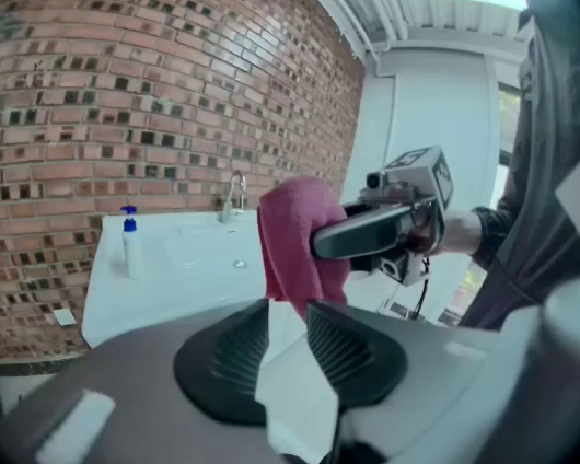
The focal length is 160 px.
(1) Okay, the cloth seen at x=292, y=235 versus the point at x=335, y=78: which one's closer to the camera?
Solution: The cloth seen at x=292, y=235.
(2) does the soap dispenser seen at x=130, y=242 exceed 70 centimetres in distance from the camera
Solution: No.
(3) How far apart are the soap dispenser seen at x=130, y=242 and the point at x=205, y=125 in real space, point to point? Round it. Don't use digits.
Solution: Fifty-three centimetres.
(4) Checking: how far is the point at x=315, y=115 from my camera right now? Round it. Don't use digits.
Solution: One hundred centimetres.
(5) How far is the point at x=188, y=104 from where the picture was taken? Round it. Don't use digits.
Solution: Forty-eight centimetres.
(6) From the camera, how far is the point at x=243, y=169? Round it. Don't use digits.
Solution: Seventy-eight centimetres.
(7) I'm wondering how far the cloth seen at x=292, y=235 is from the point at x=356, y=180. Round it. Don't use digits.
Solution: One hundred sixty-nine centimetres.
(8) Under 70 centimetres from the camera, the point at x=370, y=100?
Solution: No.
